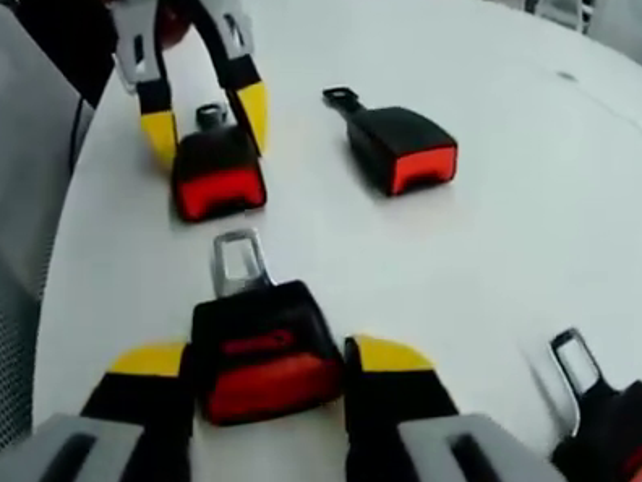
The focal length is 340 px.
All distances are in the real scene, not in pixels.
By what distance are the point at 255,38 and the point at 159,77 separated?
37.8 cm

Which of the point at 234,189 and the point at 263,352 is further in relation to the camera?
the point at 234,189

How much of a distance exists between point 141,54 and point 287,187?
0.415 ft

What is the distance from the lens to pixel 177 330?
0.139 m

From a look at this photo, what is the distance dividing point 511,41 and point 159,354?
2.274ft

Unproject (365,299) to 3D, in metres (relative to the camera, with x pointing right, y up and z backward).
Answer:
(0.020, -0.026, -0.152)

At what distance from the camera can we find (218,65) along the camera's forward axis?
0.203 meters

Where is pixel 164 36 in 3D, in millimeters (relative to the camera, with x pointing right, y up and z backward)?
(-106, 143, -190)

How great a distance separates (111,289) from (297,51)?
0.393 meters

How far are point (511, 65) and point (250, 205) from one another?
432mm

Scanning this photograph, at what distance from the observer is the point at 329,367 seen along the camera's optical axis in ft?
0.360

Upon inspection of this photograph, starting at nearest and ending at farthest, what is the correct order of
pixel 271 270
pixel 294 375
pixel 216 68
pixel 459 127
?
pixel 294 375, pixel 271 270, pixel 216 68, pixel 459 127

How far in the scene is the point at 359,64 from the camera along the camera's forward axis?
0.364 meters

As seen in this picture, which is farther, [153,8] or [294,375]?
[153,8]

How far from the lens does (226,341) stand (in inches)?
4.34

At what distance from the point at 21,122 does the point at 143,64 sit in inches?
5.93

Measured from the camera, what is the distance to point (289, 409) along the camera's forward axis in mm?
111

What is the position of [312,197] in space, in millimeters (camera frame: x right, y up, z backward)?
(-5, 26, -200)

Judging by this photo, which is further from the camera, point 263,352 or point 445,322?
point 445,322

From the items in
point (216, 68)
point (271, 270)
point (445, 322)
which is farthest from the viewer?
point (216, 68)

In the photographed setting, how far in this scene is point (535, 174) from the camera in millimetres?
212

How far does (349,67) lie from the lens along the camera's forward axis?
1.159 feet

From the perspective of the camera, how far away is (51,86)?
258 millimetres
